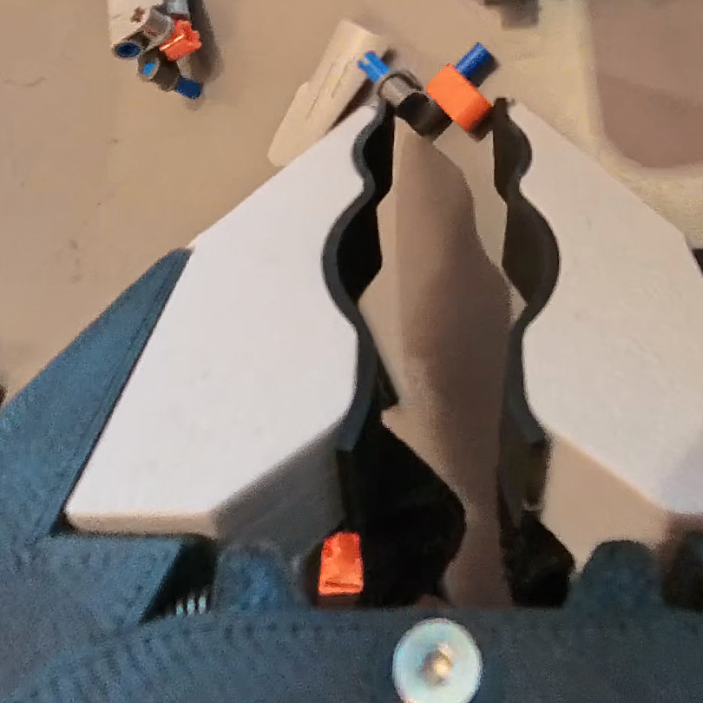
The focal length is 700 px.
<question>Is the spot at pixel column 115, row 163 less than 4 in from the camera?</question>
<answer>no</answer>
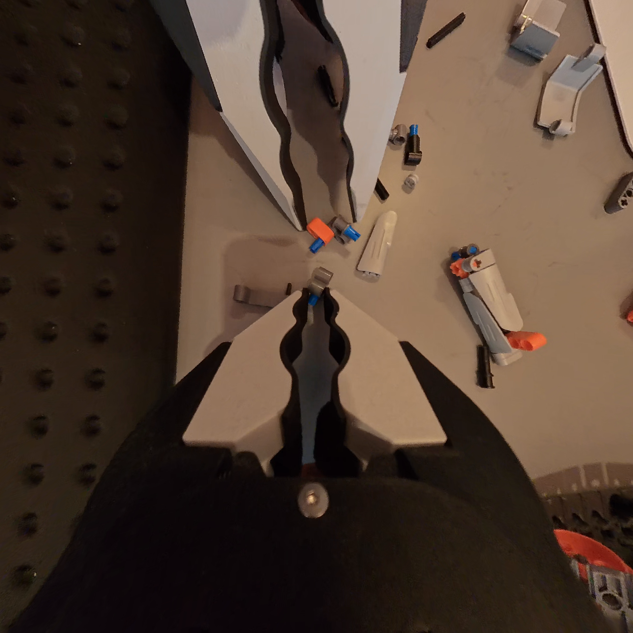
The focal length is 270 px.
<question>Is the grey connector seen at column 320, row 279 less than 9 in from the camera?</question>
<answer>yes</answer>
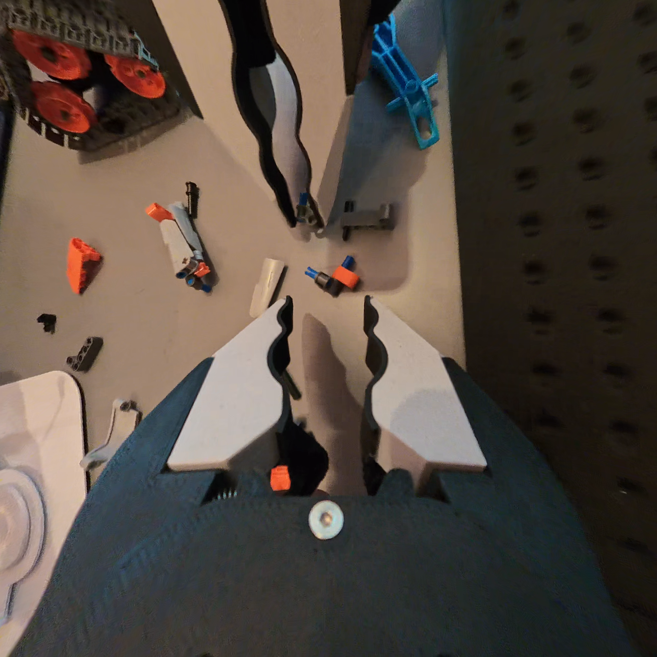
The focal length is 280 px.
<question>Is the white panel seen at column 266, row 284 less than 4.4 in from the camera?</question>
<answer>no</answer>
